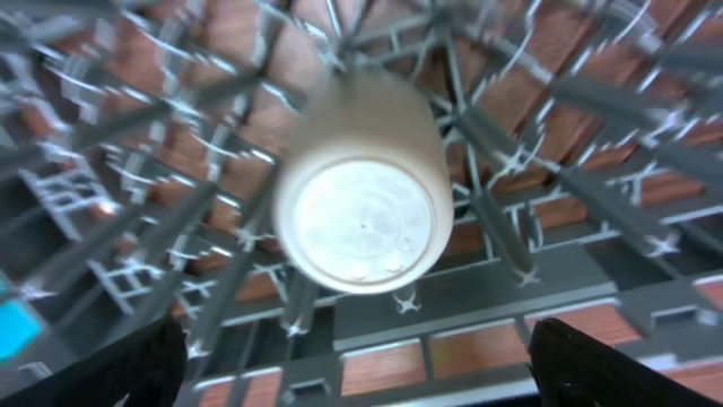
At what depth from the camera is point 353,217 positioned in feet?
0.358

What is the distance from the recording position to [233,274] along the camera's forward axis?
0.216 metres

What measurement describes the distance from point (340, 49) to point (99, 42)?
0.125 metres

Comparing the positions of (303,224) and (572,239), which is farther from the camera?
(572,239)

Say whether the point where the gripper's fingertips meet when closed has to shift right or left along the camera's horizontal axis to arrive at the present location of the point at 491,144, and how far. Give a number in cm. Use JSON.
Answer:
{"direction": "right", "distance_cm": 5.0}

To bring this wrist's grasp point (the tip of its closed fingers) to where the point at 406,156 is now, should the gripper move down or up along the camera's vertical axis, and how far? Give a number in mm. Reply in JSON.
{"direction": "up", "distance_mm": 48}

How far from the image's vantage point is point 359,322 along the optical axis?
0.224 m

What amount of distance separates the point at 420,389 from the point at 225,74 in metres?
0.194

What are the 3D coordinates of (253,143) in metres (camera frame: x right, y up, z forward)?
(-0.063, 0.035, 0.220)

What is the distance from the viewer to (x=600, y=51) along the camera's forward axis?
19.2 cm

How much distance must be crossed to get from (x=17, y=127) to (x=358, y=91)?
0.217 meters

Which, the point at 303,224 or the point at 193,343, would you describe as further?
the point at 193,343

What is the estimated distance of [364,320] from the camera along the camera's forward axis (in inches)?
8.85

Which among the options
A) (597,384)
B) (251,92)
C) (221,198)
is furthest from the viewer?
(221,198)

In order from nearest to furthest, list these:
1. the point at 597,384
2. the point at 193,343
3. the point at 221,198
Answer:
the point at 597,384 < the point at 193,343 < the point at 221,198

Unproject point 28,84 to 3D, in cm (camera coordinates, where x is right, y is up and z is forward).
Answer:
(-17.7, 6.3, 19.5)

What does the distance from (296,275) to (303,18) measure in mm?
131

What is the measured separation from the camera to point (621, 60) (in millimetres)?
194

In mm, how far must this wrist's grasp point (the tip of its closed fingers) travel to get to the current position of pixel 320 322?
155

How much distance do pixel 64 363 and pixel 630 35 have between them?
35.1 centimetres

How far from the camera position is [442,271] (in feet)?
0.787

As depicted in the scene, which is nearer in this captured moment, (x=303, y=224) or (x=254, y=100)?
(x=303, y=224)

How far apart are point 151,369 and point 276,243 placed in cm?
16.7

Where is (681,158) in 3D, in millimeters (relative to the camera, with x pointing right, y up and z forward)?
(172, 23, 193)

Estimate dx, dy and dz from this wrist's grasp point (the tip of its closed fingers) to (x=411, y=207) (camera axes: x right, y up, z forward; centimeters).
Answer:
(1.6, 3.3, 1.2)

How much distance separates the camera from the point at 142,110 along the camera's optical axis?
0.569 ft

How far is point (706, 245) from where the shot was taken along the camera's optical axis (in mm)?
197
